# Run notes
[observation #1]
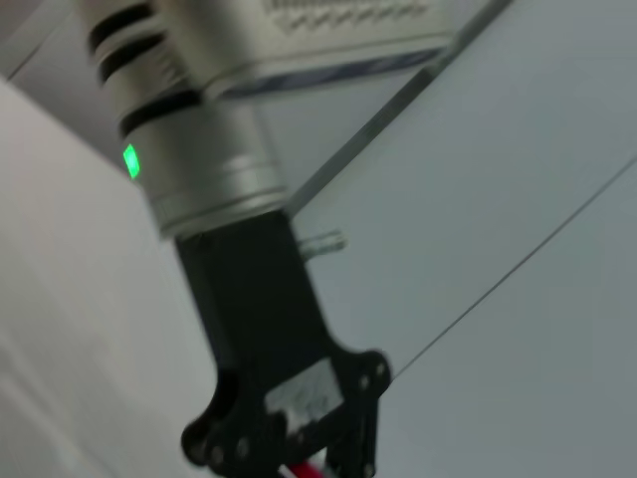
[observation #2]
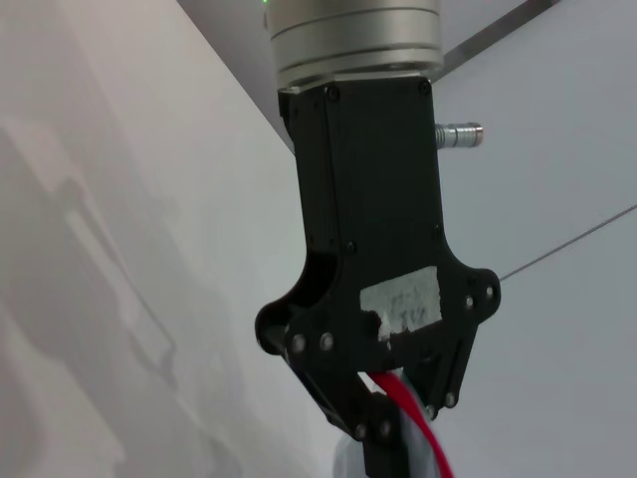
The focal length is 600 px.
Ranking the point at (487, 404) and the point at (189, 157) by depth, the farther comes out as the point at (487, 404).
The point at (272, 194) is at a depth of 58.9 centimetres.
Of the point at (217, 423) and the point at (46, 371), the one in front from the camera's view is the point at (46, 371).
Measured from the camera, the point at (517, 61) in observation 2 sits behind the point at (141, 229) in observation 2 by 36.5 centimetres.
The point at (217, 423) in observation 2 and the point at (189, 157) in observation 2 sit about 21.7 centimetres from each other.
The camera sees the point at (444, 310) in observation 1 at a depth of 67.4 centimetres.
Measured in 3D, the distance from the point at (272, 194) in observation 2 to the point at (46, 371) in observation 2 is 35.6 centimetres.
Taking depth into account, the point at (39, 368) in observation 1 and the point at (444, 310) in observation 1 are 43.5 centimetres apart.
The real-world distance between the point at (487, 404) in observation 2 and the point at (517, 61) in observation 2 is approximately 40.5 centimetres.
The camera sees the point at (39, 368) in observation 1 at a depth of 36.3 centimetres.
